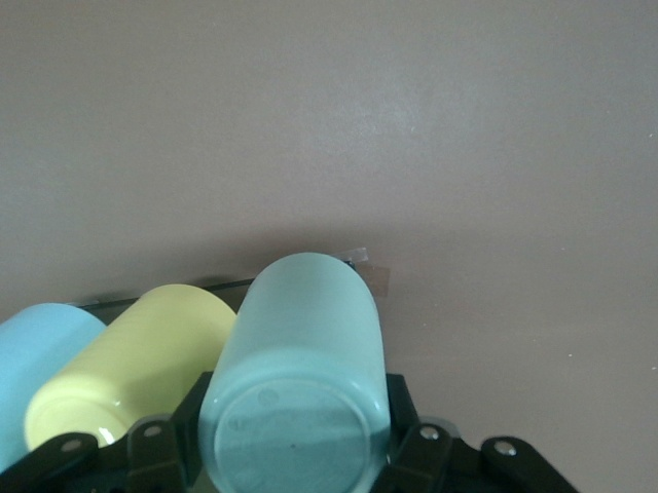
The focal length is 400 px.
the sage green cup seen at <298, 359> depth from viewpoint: 109 mm.
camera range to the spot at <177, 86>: 287 mm.
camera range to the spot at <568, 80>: 285 mm.
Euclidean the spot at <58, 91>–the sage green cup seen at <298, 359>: 300 mm.
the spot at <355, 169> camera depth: 296 mm.
